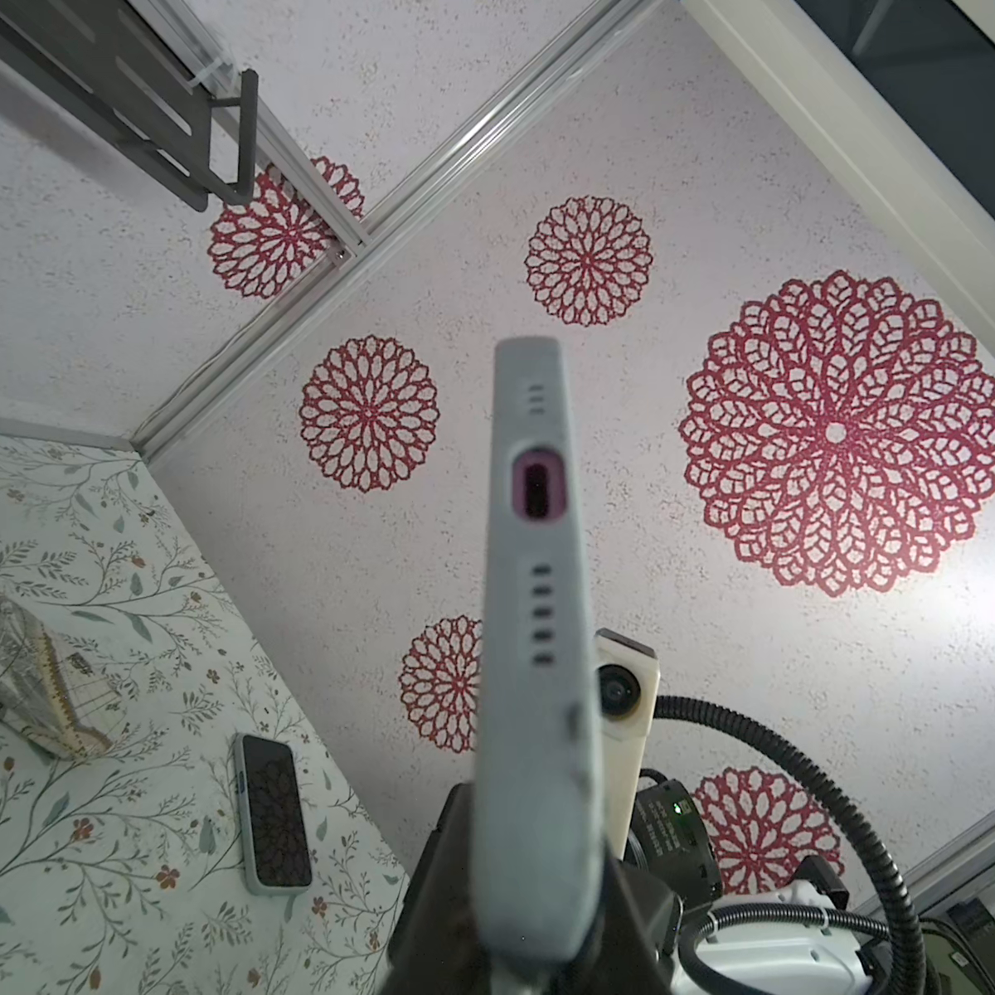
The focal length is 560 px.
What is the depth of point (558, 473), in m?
0.083
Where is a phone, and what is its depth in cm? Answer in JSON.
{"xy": [279, 872], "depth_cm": 51.6}
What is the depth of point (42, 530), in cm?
54.6
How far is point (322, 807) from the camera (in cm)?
62.4
